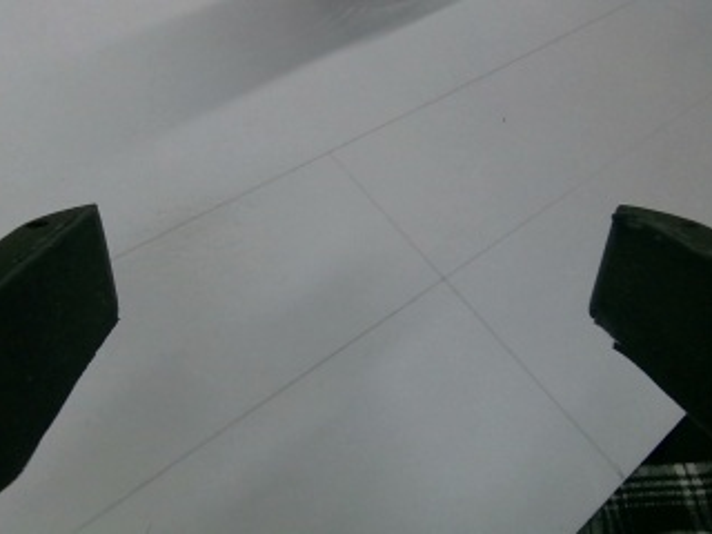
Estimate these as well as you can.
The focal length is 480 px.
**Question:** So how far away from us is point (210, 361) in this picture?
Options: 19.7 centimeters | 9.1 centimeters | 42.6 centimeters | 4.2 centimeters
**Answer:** 19.7 centimeters

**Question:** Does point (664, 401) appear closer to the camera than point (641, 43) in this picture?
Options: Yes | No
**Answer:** Yes

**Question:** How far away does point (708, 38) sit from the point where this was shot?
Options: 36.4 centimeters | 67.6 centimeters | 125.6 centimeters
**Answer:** 36.4 centimeters

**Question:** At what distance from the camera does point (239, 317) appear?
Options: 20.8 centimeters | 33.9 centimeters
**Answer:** 20.8 centimeters

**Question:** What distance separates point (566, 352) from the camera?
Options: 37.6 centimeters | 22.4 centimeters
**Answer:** 22.4 centimeters

